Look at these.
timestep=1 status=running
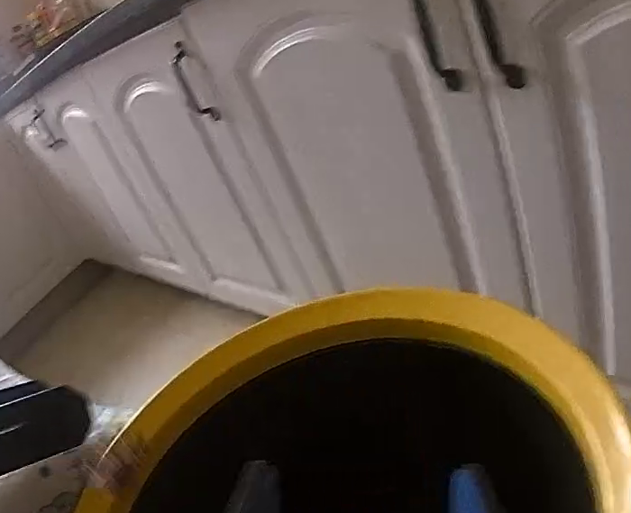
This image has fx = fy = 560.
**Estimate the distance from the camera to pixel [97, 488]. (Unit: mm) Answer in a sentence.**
It's roughly 264 mm from the lens.

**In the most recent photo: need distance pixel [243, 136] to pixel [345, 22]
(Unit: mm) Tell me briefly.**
Best guess: 281 mm.

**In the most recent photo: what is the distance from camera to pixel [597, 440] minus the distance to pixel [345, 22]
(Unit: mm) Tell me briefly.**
Something like -331 mm.

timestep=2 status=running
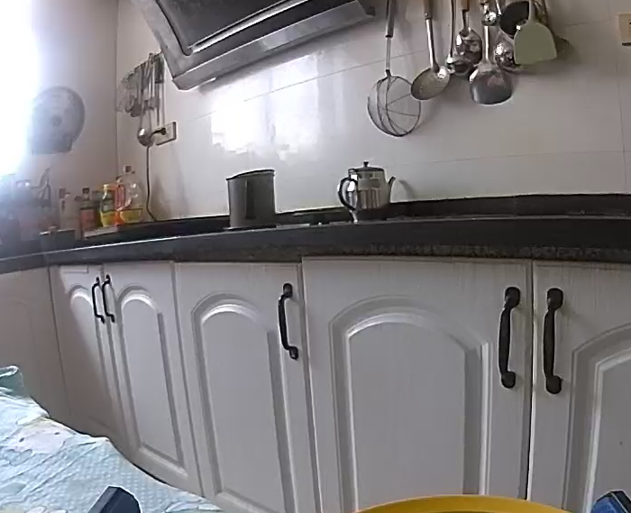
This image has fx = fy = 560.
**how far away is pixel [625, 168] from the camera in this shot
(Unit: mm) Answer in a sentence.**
That's 1022 mm.

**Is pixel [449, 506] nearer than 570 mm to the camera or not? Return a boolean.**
true

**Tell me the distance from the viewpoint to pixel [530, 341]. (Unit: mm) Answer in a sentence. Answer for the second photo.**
Pixel [530, 341] sits about 635 mm away.

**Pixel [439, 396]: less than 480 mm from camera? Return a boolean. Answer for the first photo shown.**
true

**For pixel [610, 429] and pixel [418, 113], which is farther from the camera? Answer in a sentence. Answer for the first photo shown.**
Pixel [418, 113], it's more distant.

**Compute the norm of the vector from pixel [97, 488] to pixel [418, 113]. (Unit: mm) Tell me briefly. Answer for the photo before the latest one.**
About 429 mm, straight-line.

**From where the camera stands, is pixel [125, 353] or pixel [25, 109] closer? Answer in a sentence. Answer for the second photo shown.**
It's pixel [125, 353].

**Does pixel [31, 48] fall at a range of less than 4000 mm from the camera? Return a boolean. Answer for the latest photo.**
true

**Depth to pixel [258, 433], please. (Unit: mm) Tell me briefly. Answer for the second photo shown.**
1033 mm.

